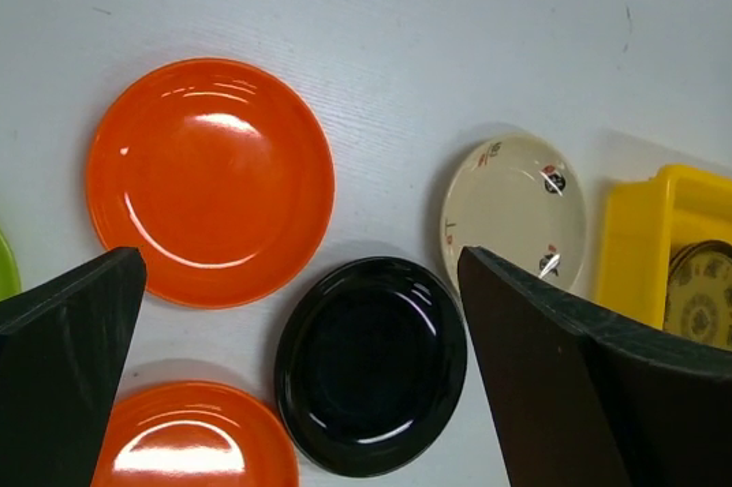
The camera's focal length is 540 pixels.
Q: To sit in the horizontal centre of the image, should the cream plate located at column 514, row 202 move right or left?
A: left
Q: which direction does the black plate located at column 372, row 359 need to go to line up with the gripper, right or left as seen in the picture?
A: left
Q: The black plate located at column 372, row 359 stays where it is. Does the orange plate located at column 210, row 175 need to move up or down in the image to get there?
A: down
